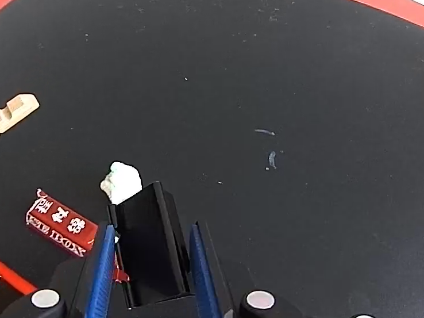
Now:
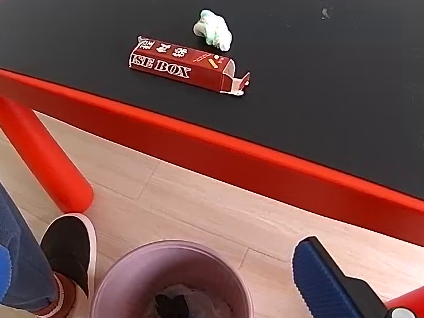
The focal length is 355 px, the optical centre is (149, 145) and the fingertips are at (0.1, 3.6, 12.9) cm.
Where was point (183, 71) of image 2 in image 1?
[77, 249]
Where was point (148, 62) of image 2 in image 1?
[43, 228]
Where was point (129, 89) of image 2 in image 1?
[24, 254]
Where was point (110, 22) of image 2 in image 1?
[23, 148]
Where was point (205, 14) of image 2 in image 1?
[115, 169]
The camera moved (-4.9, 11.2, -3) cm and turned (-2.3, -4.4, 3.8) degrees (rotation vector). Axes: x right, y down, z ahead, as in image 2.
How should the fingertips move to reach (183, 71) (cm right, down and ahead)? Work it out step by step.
Same point in image 1: (77, 249)
Lens distortion: small
Corrected for the turn = (77, 249) rotated by (2.3, 4.4, -3.8) degrees = (112, 236)
Parallax in y = 236 - 71 = 165 px
Pixels from centre = 236 - 145 = 91 px
Depth = (focal length · move down - pixels from centre · move ahead) / parallax = (355 · 11.2 - 91 · (-3)) / 165 = (3976 - (-273)) / 165 = 4249 / 165 = 25.8 cm
Right of the camera ≈ 2.6 cm
Down from the camera ≈ -5.5 cm
Offset = (right, down, depth) - fingertips = (2.6, -5.5, 25.8) - (0.1, 3.6, 12.9) = (2.5, -9.1, 12.9) cm
Is that point where the fingertips would close? no
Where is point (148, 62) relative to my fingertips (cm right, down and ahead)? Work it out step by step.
Same point in image 1: (43, 228)
Lens distortion: small
Corrected for the turn = (43, 228) rotated by (2.3, 4.4, -3.8) degrees = (78, 217)
Parallax in y = 217 - 62 = 155 px
Pixels from centre = 217 - 145 = 72 px
Depth = (focal length · move down - pixels from centre · move ahead) / parallax = (355 · 11.2 - 72 · (-3)) / 155 = (3976 - (-216)) / 155 = 4192 / 155 = 27.0 cm
Right of the camera ≈ 0.0 cm
Down from the camera ≈ -6.5 cm
Offset = (right, down, depth) - fingertips = (0.0, -6.5, 27.0) - (0.1, 3.6, 12.9) = (-0.1, -10.1, 14.1) cm
Is that point where the fingertips would close? no
